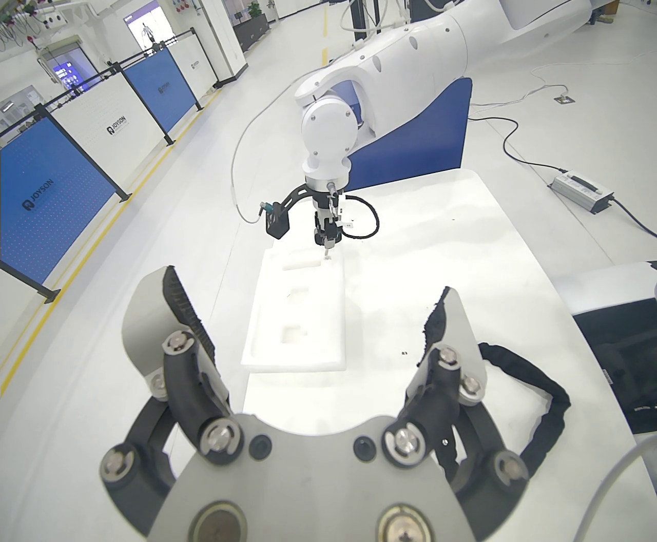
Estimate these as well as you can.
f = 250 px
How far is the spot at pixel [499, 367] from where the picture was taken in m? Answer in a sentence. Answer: That's 0.39 m.
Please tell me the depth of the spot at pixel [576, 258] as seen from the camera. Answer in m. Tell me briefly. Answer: 1.04 m.
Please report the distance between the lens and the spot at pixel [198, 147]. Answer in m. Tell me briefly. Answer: Depth: 3.36 m.
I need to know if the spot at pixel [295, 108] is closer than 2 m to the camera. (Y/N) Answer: N
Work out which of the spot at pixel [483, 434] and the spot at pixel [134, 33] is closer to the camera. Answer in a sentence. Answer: The spot at pixel [483, 434] is closest.
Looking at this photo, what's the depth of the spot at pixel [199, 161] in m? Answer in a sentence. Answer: Its depth is about 3.02 m.
